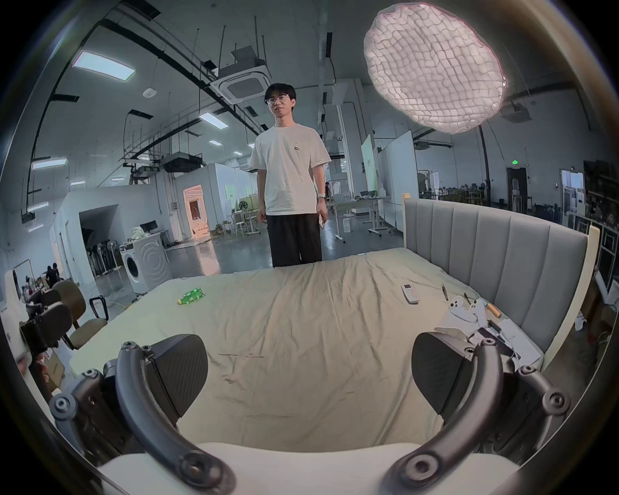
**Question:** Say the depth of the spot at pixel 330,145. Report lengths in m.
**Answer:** approximately 6.96 metres

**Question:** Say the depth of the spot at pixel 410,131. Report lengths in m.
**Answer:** approximately 2.14 metres

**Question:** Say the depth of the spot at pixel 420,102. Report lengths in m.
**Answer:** approximately 0.76 metres

